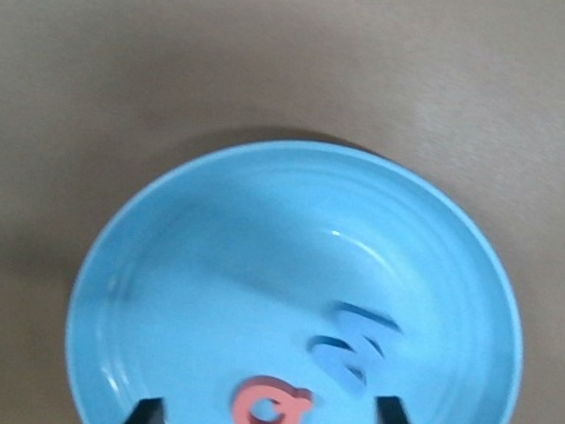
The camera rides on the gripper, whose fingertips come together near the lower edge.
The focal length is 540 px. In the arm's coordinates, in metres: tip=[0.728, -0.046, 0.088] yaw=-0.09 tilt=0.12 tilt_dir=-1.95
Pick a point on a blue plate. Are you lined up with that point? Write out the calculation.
Blue plate: pixel (166, 289)
Spot straight below the gripper: (286, 311)
Gap right in the picture ≈ -0.054 m
Gap up in the picture ≈ 0.011 m
Picture right, in the arm's axes = (cos(yaw), sin(yaw)) = (cos(-0.09), sin(-0.09)) = (0.996, -0.090)
Picture up, in the arm's axes = (-sin(yaw), cos(yaw)) = (0.090, 0.996)
Move = gap right × picture right + gap up × picture up = -0.054 × (0.996, -0.090) + 0.011 × (0.090, 0.996) = (-0.053, 0.016) m
Target = tip + move = (0.728, -0.046) + (-0.053, 0.016) = (0.675, -0.030) m
Distance to move = √((-0.053)² + 0.016²) = 0.055 m
Lined up (within 0.02 m)? 0.055 ≥ 0.02, so no
